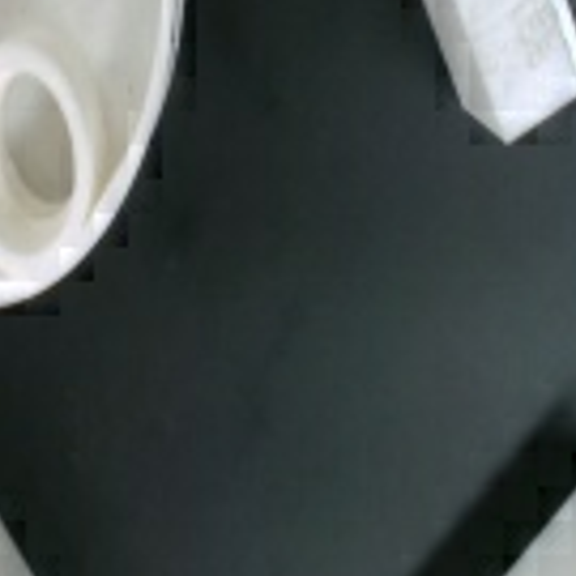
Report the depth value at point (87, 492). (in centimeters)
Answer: About 20.7 centimeters
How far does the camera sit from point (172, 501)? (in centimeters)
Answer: About 21.0 centimeters
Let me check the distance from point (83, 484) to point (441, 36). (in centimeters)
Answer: About 13.0 centimeters
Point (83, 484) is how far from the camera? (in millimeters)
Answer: About 207 millimeters
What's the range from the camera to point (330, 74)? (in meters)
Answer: About 0.191 meters
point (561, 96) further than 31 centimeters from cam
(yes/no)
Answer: No
